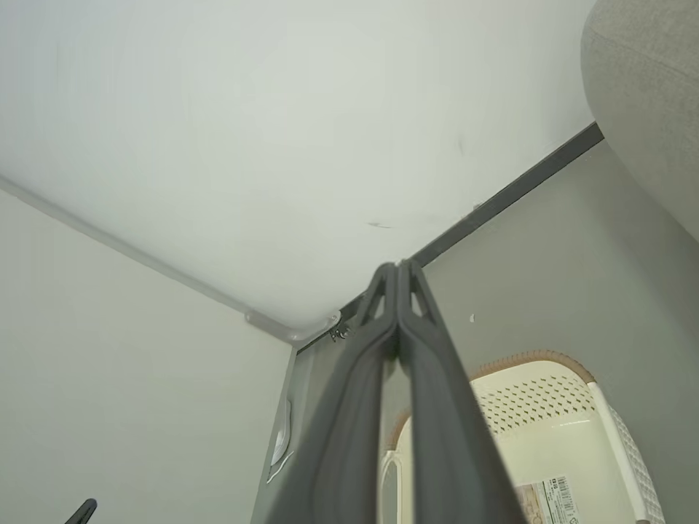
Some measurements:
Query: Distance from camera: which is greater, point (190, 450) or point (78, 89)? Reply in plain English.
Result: Point (190, 450) is further away.
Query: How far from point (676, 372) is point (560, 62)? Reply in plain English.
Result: I get 0.497m.
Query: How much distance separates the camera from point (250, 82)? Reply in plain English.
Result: Looks like 0.639m.
